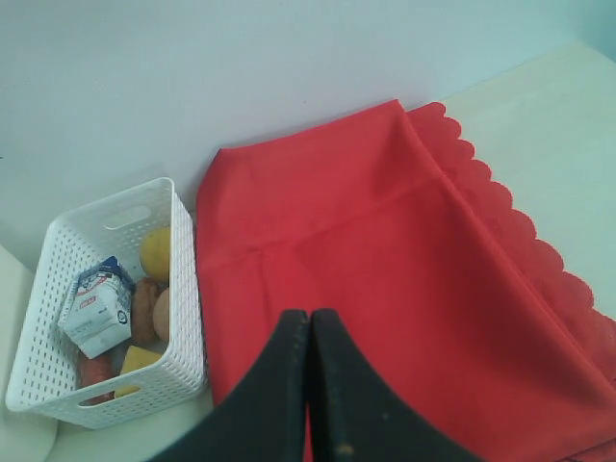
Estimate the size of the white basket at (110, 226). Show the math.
Real span: about 22.2 cm
Opposite edges: (89, 204), (109, 424)
Span in the image = sqrt((109 - 89)^2 + (424 - 204)^2) = 221 px
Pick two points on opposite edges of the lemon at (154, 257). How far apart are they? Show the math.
Real span: about 5.0 cm
Opposite edges: (154, 230), (154, 278)
Span in the image = 278 - 230 = 48 px
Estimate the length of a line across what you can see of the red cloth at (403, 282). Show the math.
Real span: about 34.0 cm
Opposite edges: (199, 282), (580, 282)
Span in the image = 580 - 199 = 381 px
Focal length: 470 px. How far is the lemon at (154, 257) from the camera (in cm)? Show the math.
Distance = focal length * real span / span in the image = 470 * 5.0 / 48 = 49.0 cm
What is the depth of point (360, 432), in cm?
6.7
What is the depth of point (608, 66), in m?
0.539
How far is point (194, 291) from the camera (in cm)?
46.3
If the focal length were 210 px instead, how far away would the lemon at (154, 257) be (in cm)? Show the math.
Distance = focal length * real span / span in the image = 210 * 5.0 / 48 = 21.9 cm
